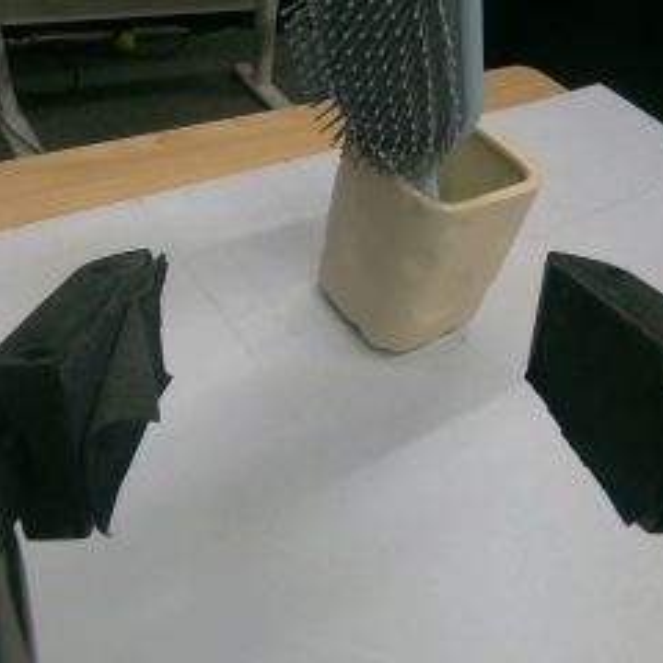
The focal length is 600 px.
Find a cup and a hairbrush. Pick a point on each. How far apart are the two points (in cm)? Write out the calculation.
Cup: at (429, 247), depth ≈ 27.8 cm
Hairbrush: at (393, 75), depth ≈ 23.8 cm
Difference across the image ≈ 6.6 cm
Depth difference = 27.8 - 23.8 = 4.0 cm
Straight-line distance = √(difference across the image² + depth difference²) = √(6.6² + 4.0²) = 7.7 cm
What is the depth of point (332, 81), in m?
0.248
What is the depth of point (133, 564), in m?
0.246
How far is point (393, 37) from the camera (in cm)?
22.9
